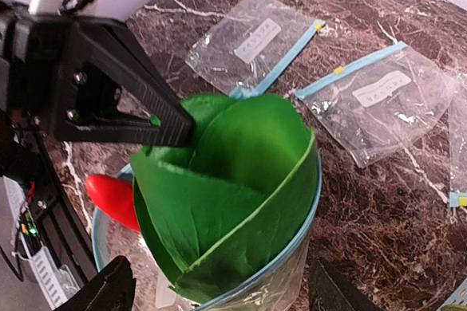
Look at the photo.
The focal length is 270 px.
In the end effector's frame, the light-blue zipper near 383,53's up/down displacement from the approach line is 49 mm up.
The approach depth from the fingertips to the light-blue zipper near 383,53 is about 286 mm.
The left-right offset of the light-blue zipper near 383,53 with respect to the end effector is 232 mm to the right.
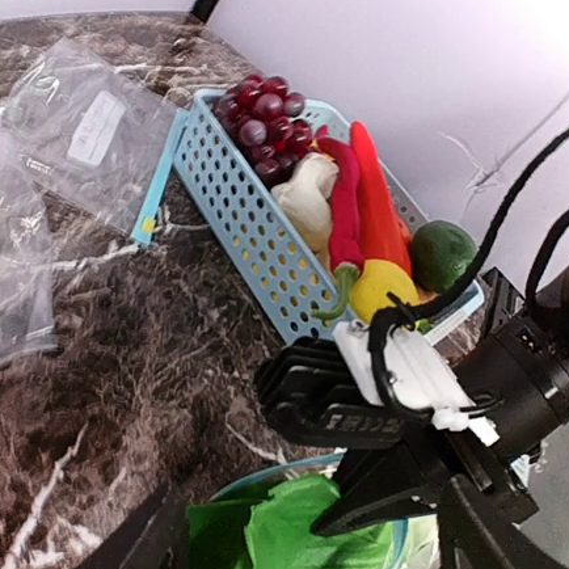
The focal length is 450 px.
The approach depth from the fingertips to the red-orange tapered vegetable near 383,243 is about 310 mm.
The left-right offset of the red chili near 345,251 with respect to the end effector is 26 mm to the right.
